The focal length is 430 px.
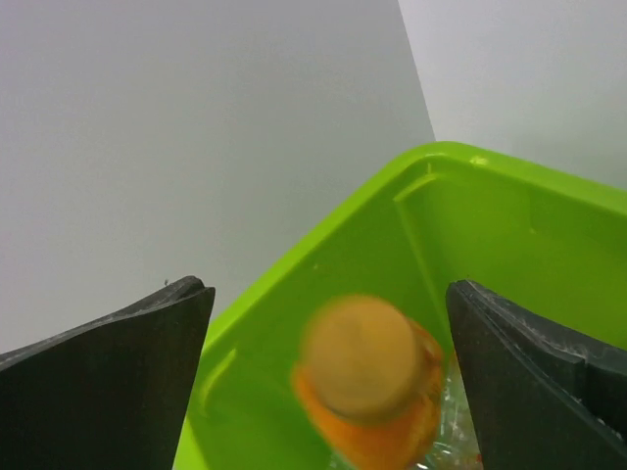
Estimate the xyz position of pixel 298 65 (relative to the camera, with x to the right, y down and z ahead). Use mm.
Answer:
(-14, -165, 413)

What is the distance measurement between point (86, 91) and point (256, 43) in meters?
0.146

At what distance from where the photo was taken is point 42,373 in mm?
68

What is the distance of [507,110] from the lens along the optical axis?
1.321 ft

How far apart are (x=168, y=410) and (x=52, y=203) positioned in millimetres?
326

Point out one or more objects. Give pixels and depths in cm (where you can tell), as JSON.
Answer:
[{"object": "orange bottle", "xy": [364, 377]}, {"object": "bin", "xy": [551, 211], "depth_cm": 28.2}]

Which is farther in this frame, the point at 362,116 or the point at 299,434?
the point at 362,116

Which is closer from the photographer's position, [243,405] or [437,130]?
[243,405]

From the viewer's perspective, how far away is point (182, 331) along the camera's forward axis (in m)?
0.126

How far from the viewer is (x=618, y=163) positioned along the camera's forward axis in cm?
33.3

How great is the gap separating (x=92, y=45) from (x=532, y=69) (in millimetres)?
351

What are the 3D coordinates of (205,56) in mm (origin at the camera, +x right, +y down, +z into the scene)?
(-92, -153, 367)

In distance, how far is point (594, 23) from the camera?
0.278 meters

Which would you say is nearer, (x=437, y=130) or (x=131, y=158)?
(x=131, y=158)

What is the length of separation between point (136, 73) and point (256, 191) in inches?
6.53

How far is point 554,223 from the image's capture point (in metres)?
0.286

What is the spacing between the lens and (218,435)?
0.978 feet

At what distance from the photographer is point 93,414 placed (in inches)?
3.21
